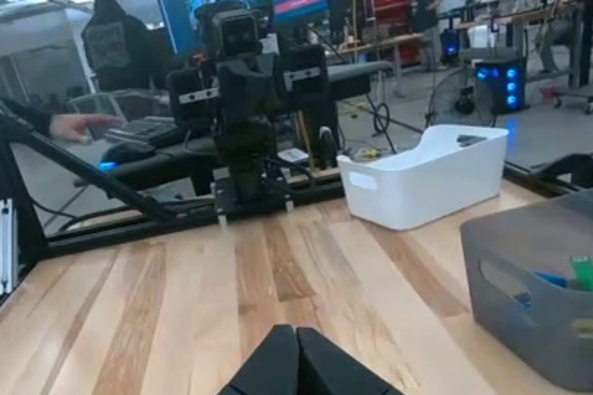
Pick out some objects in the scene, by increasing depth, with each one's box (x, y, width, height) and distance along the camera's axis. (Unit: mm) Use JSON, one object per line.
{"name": "white plastic basket", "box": [338, 125, 170, 106], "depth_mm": 584}
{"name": "computer tower", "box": [476, 57, 51, 58], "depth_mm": 4205}
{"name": "computer tower", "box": [440, 28, 19, 37], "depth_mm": 4649}

